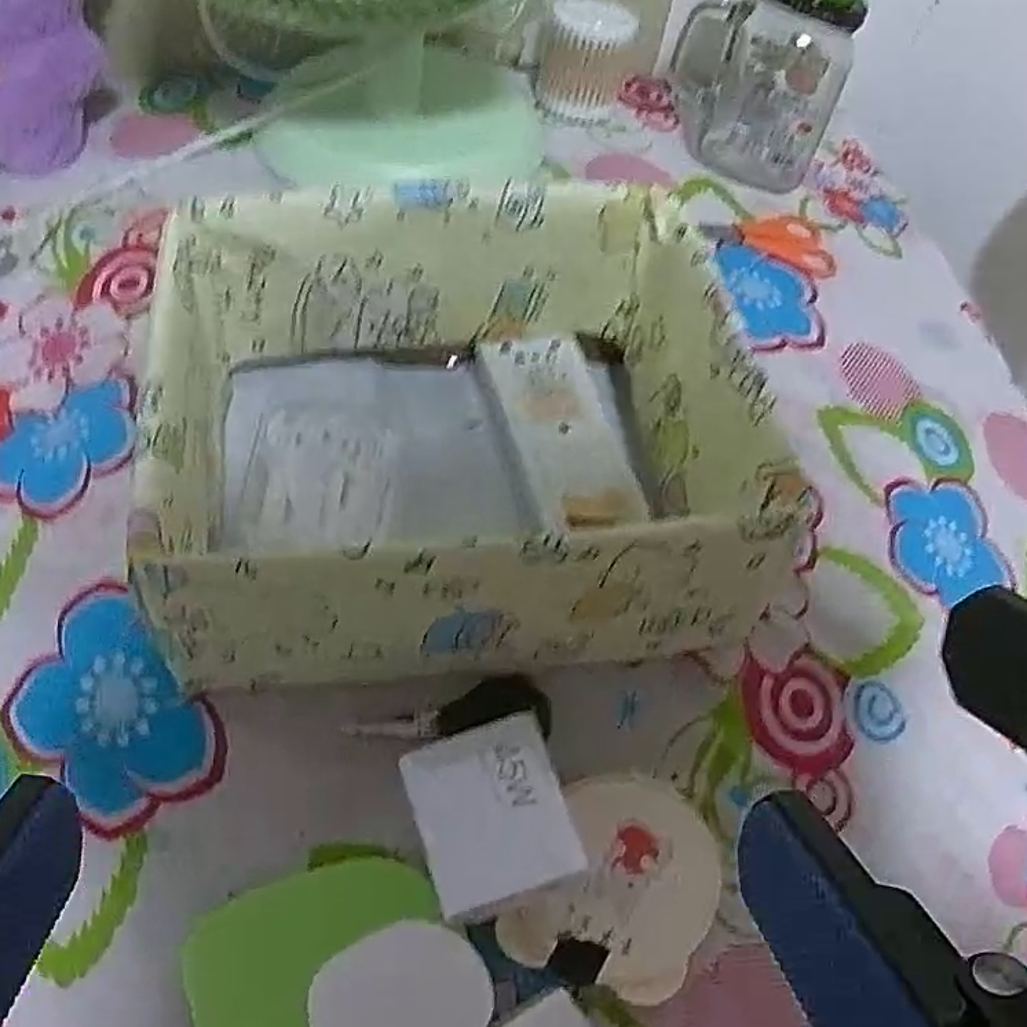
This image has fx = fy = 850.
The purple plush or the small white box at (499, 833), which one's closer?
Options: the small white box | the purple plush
the small white box
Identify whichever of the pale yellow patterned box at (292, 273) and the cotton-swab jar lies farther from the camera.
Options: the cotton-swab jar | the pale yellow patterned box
the cotton-swab jar
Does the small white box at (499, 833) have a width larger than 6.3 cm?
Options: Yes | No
No
